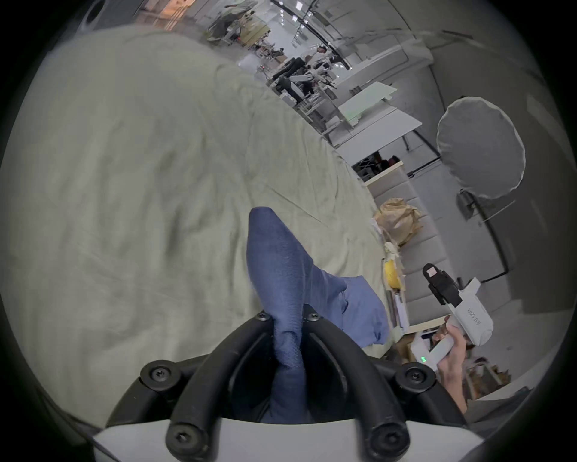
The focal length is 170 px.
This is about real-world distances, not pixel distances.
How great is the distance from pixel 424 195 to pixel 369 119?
5.389 metres

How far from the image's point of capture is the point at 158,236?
0.442 feet

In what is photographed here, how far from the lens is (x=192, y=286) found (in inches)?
5.67

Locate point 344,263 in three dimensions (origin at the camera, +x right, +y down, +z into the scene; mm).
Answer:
(140, 79, 409)

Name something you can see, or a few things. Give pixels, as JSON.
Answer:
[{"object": "blue shirt", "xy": [280, 266]}]

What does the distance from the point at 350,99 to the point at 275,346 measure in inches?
193.81

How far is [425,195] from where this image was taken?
5.973 metres

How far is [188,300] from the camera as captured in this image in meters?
0.135

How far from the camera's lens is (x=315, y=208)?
1.339ft

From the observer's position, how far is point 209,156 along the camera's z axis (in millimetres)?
223

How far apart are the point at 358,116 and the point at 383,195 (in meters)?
2.970

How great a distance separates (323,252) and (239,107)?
0.415m

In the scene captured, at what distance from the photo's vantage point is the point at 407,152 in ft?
22.132

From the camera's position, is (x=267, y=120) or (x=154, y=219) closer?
(x=154, y=219)

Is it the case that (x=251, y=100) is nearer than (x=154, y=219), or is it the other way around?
(x=154, y=219)

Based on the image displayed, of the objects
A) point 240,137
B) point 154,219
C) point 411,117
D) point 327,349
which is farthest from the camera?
point 411,117

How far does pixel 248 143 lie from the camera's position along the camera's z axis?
1.027ft

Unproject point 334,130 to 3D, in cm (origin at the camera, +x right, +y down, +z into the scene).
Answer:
(116.4, -257.7, 375.4)
